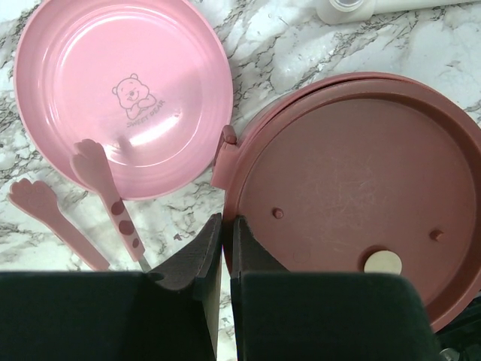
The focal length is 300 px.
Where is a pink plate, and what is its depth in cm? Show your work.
Pixel: (129, 75)
Edge pixels: (16, 99), (232, 99)
Apparent span = 232 - 16 = 216 px
Real span ~ 19.8 cm
Depth = focal length * real span / apparent span = 300 * 19.8 / 216 = 27.5 cm
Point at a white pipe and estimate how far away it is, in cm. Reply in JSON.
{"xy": [333, 11], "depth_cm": 25.0}
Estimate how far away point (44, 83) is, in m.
0.280
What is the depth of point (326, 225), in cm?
15.6
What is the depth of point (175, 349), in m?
0.049
